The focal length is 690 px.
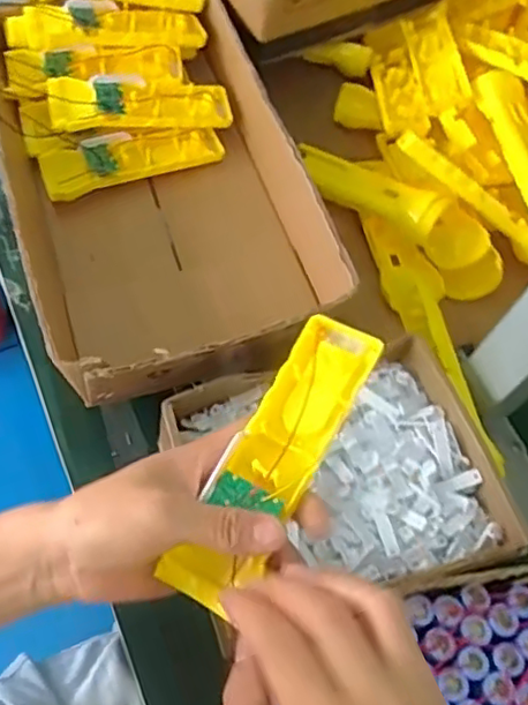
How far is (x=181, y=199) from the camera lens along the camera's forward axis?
631 millimetres

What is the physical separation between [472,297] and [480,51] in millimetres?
252

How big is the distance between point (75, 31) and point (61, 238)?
7.29 inches

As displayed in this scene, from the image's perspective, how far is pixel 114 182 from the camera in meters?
0.621

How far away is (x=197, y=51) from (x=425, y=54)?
224 mm

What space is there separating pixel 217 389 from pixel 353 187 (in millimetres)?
256

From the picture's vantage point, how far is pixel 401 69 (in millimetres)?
718

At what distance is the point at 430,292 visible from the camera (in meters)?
0.585

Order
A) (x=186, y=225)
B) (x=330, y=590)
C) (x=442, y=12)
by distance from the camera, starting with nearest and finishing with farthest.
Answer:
(x=330, y=590) → (x=186, y=225) → (x=442, y=12)

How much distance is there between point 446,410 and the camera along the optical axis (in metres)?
0.514

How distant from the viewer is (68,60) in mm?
633

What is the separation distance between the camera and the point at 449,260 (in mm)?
614

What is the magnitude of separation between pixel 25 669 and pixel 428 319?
0.460m

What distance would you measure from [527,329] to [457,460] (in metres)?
0.104

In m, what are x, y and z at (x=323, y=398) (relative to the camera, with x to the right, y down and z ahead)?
(0.030, 0.025, 0.373)

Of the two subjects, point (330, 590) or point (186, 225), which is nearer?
point (330, 590)

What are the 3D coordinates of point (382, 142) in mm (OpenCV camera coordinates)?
(110, -200, 684)

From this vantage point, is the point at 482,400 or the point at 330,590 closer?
the point at 330,590

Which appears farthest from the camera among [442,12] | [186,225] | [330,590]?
[442,12]

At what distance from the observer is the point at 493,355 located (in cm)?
49.3

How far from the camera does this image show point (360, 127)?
2.364ft

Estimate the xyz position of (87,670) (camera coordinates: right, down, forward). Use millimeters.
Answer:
(-157, 281, 592)
